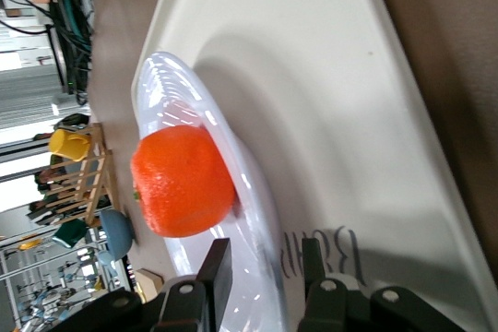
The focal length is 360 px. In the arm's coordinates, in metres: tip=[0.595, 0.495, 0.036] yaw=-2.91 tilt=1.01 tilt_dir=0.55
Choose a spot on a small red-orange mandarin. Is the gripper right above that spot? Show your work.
Small red-orange mandarin: pixel (182, 181)
Spot straight below the gripper: (265, 256)
Offset right in the picture ≈ -0.071 m
Offset up in the picture ≈ 0.009 m
Picture right, in the arm's axes = (cos(yaw), sin(yaw)) = (cos(-2.91), sin(-2.91)) = (-0.973, -0.230)
Picture up, in the arm's axes = (-sin(yaw), cos(yaw)) = (0.230, -0.973)
Move = offset right · picture right + offset up · picture up = -0.071 · (-0.973, -0.230) + 0.009 · (0.230, -0.973) = (0.071, 0.008) m
New position = tip + move = (0.595, 0.495) + (0.071, 0.008) = (0.666, 0.503) m
Length of the move = √(0.071² + 0.008²) = 0.071 m
Lined up (within 0.02 m)? 0.071 ≥ 0.02, so no
